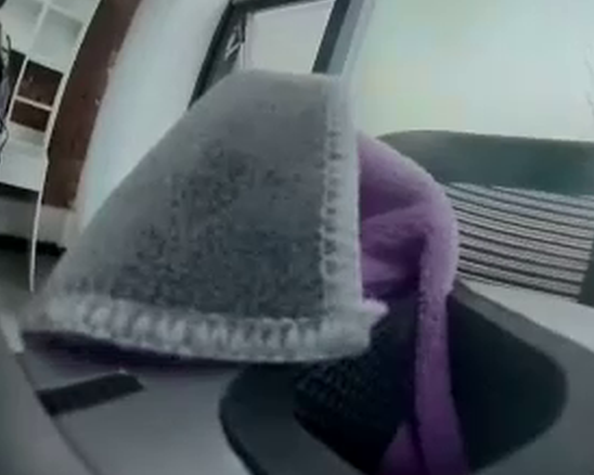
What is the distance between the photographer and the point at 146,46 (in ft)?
5.61

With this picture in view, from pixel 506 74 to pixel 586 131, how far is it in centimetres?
27.4

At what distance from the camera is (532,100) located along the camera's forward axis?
617 millimetres

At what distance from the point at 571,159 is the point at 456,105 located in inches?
31.29

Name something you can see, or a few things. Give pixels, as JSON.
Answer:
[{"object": "cloth", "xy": [248, 215]}]

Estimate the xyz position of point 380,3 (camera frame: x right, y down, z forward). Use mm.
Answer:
(249, -846, 974)

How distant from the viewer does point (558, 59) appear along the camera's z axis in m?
0.55

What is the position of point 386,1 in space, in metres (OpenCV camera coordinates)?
(0.269, -0.844, 0.952)

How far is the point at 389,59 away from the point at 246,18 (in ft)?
3.57

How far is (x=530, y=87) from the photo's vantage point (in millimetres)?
616

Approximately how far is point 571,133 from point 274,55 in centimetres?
135.9

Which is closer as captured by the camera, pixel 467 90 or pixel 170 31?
pixel 467 90

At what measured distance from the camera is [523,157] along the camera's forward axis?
132 mm

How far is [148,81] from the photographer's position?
157.2 centimetres

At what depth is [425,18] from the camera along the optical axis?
835mm

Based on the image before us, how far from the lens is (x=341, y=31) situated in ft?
3.21
